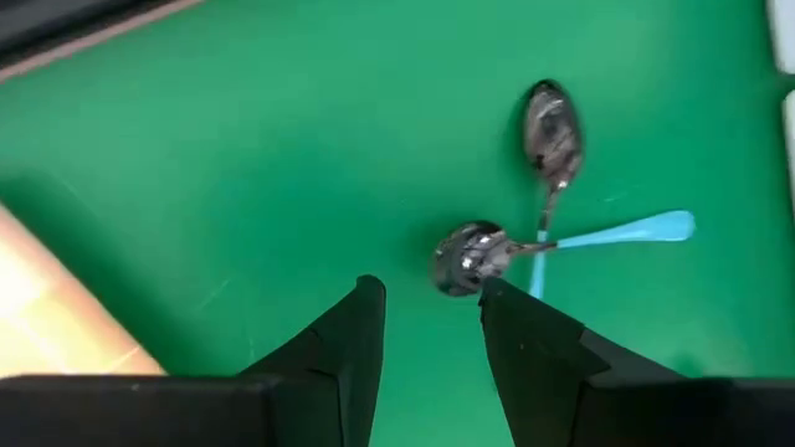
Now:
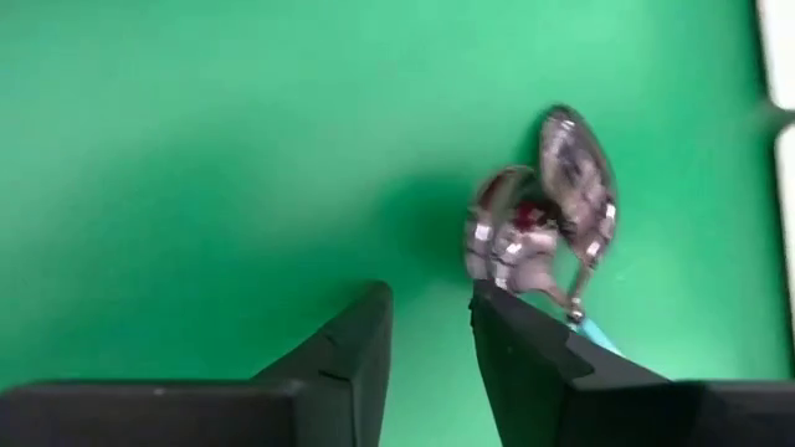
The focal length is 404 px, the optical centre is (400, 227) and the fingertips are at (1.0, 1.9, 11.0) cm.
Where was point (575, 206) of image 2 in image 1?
[550, 153]
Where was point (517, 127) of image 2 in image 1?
[503, 115]
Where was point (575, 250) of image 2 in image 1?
[548, 183]
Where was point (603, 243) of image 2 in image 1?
[569, 177]
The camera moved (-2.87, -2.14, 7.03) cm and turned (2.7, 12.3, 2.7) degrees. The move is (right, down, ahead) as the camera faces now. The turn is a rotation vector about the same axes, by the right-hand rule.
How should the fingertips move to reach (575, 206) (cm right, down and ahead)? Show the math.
Same point in image 1: (550, 153)
Lens distortion: small
Corrected for the turn = (550, 153) rotated by (-2.7, -12.3, -2.7) degrees = (454, 171)
Shift in x = 454 − 575 = -121 px
Pixels from centre = 454 − 400 = 54 px
Depth = (focal length × move right − pixels from centre × move ahead) / shift = (404 × (-2.87) − 54 × 7.03) / (-121) = (-1159.48 − 379.62) / (-121) = -1539.1 / (-121) = 12.7 cm
Right of the camera = (x − centre x) × depth / focal length = (575 − 400) × 12.7 / 404 = 5.5 cm
Down from the camera = (y − centre y) × depth / focal length = (206 − 227) × 12.7 / 404 = -0.7 cm
Offset = (right, down, depth) − fingertips = (5.5, -0.7, 12.7) − (1.0, 1.9, 11.0) = (4.5, -2.6, 1.7) cm
Is that point where the fingertips would close? no
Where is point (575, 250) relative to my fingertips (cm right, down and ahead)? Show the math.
Same point in image 1: (548, 183)
Lens distortion: small
Corrected for the turn = (548, 183) rotated by (-2.7, -12.3, -2.7) degrees = (453, 199)
Shift in x = 453 − 575 = -122 px
Pixels from centre = 453 − 400 = 53 px
Depth = (focal length × move right − pixels from centre × move ahead) / shift = (404 × (-2.87) − 53 × 7.03) / (-122) = (-1159.48 − 372.59) / (-122) = -1532.07 / (-122) = 12.6 cm
Right of the camera = (x − centre x) × depth / focal length = (575 − 400) × 12.6 / 404 = 5.5 cm
Down from the camera = (y − centre y) × depth / focal length = (250 − 227) × 12.6 / 404 = 0.7 cm
Offset = (right, down, depth) − fingertips = (5.5, 0.7, 12.6) − (1.0, 1.9, 11.0) = (4.5, -1.2, 1.6) cm
Is that point where the fingertips would close? no
